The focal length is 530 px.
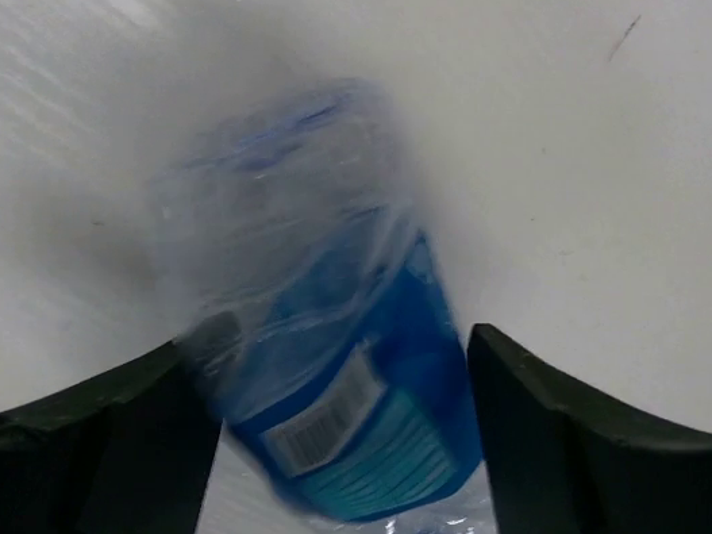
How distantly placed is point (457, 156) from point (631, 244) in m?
0.09

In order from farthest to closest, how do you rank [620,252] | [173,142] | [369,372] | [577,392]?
[620,252], [173,142], [369,372], [577,392]

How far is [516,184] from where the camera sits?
17.9 centimetres

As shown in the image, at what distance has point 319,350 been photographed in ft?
0.36

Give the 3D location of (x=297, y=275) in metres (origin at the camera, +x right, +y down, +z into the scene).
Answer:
(-0.012, 0.002, 0.108)

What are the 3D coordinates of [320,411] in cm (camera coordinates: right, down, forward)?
(-0.7, 3.0, 10.9)

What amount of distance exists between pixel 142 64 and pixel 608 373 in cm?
21.1

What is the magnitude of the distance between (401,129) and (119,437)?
118 millimetres

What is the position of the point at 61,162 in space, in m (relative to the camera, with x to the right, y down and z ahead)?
(-0.076, -0.027, 0.138)

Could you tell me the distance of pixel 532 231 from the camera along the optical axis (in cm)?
18.8

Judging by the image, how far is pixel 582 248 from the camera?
0.647 ft

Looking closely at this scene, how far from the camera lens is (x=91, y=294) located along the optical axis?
15.2cm

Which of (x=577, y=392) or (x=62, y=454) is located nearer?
(x=62, y=454)

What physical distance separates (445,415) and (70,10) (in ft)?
0.43

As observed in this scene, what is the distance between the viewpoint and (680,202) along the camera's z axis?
0.666 ft

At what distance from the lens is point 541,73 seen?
0.17 m

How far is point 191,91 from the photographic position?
0.462 feet

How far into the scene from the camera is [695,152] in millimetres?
196

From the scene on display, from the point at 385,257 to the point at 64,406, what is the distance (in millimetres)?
68

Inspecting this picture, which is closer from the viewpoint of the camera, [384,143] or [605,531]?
[605,531]

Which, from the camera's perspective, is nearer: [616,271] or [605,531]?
[605,531]

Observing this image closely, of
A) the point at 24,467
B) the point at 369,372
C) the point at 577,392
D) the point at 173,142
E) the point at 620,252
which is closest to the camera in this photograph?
the point at 24,467

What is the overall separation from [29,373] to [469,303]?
14.2 cm
